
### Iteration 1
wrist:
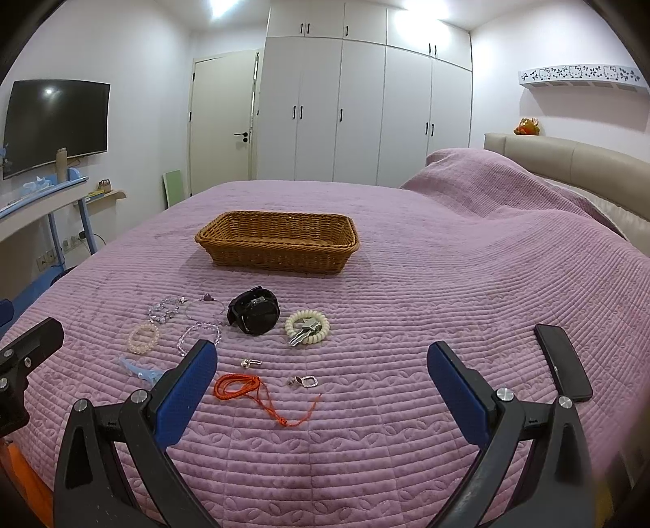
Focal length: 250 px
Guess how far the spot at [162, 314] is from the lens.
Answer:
29.4 cm
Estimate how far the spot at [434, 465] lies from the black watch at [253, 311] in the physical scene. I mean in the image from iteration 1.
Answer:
25.0 cm

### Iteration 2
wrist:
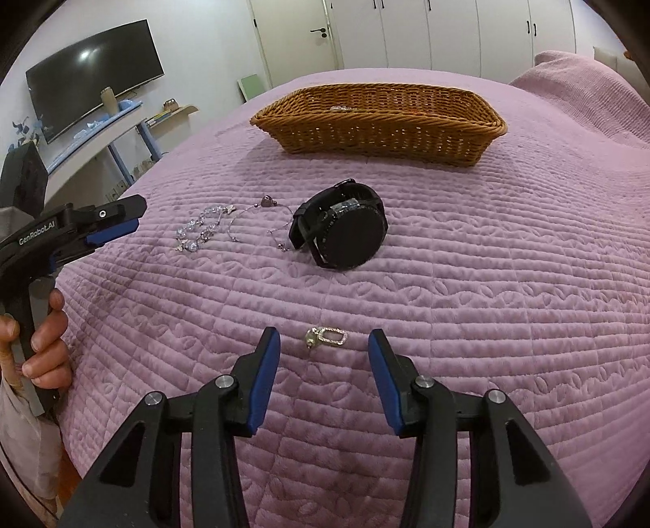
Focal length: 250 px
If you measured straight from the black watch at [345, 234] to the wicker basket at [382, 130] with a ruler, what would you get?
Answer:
14.7 cm
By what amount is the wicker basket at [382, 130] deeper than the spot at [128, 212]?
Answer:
7.6 cm
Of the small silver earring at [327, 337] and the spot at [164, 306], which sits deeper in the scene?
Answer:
the spot at [164, 306]
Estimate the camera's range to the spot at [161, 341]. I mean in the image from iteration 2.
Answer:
14.4 cm
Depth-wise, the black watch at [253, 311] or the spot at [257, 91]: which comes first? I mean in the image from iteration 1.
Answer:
the black watch at [253, 311]
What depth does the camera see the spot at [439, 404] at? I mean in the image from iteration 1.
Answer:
20.7 cm
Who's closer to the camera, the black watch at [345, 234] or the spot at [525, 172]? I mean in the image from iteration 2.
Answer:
the black watch at [345, 234]
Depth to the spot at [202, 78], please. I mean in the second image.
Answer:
147.0 cm
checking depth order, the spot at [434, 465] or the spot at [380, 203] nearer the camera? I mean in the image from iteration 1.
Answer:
the spot at [434, 465]
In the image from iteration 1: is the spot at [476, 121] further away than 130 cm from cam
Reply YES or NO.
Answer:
YES
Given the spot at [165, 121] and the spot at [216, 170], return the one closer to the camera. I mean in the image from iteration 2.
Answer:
the spot at [216, 170]
